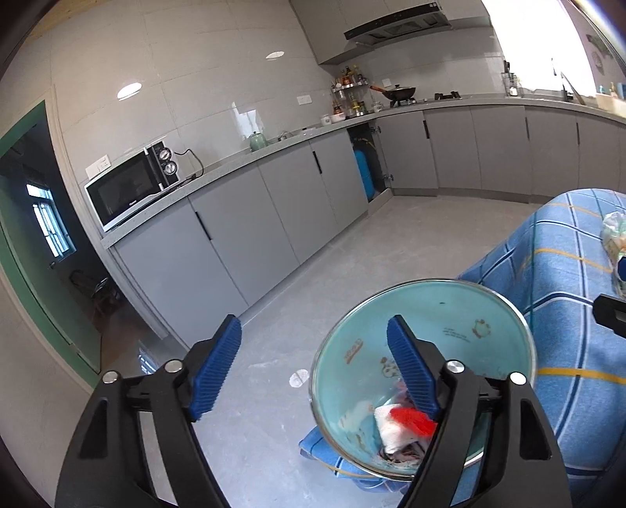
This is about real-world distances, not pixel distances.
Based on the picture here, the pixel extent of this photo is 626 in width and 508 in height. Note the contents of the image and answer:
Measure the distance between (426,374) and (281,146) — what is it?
1.303m

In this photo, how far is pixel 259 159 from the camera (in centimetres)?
113.1

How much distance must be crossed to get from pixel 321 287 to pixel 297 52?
7.305 feet

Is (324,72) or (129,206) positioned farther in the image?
(324,72)

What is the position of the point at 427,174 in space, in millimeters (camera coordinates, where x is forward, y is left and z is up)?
(1770, -945, 690)

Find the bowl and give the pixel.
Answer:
(427, 336)

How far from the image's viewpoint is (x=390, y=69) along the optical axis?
5.918 feet

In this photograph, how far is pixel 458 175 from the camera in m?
1.585

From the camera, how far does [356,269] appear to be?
1.377m

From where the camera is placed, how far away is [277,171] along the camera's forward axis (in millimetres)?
1226

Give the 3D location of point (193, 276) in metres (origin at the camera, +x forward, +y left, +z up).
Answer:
(1.008, 0.548, -0.088)

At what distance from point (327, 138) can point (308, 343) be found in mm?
1226

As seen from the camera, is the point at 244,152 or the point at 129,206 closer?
the point at 129,206

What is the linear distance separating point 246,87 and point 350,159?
1.036m

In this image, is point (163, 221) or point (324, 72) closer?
point (163, 221)

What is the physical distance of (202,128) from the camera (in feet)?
4.571

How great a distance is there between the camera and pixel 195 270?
3.319 feet

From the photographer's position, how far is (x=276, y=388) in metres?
0.867
